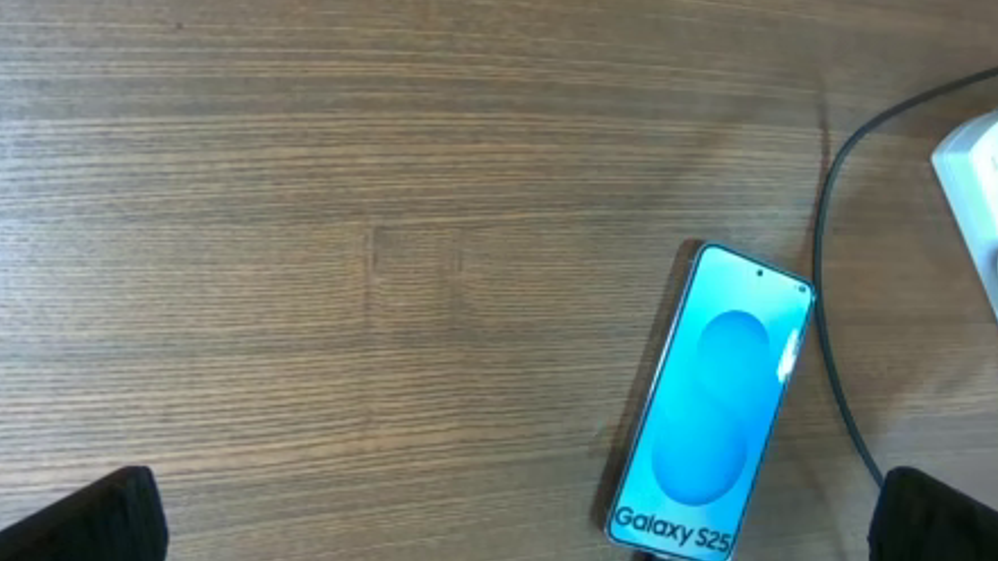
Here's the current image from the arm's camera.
1. What is the longest dimension of the phone?
[A] 0.146m [B] 0.223m
A
2. How far is the phone at [738, 324] away from the socket at [994, 161]?
[A] 0.239m [B] 0.163m
B
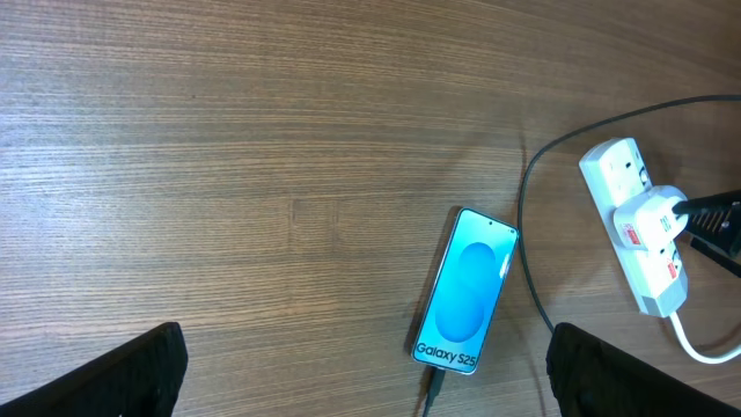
3. How far is the socket at [614, 167] away from the phone at [479, 250]?
[A] 0.236m [B] 0.118m [C] 0.167m
C
